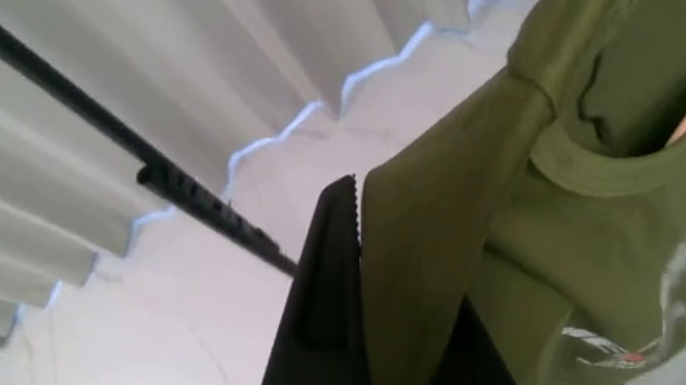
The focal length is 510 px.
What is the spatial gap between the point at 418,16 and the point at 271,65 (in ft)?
1.396

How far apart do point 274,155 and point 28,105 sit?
630mm

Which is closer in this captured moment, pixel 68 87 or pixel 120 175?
pixel 68 87

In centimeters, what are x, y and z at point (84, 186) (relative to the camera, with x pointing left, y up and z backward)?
(70.8, 1.7, -134.2)

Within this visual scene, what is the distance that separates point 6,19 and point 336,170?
31.46 inches

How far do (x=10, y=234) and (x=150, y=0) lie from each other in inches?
29.69

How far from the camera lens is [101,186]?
1.363 metres

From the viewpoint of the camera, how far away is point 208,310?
1.310m

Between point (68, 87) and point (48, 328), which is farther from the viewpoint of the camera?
point (48, 328)

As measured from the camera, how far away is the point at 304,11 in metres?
1.219

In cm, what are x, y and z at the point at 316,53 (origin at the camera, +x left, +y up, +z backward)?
(6.8, 35.9, -130.4)

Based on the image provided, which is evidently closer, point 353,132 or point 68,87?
point 68,87

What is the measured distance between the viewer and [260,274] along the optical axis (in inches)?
51.10

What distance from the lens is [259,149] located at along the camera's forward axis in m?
1.489

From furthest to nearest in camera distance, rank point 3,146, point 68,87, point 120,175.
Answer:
point 120,175
point 3,146
point 68,87

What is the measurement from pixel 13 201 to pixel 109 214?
0.897 ft

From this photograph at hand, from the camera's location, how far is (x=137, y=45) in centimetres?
111.8

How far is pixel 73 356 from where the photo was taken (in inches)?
55.42

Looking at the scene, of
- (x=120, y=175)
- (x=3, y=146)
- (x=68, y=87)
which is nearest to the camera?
(x=68, y=87)

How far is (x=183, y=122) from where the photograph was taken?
1313 mm

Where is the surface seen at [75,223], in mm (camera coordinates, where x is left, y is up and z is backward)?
(747, -86, -1363)

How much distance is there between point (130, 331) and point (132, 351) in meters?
0.059

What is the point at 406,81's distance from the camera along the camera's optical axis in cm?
139.5
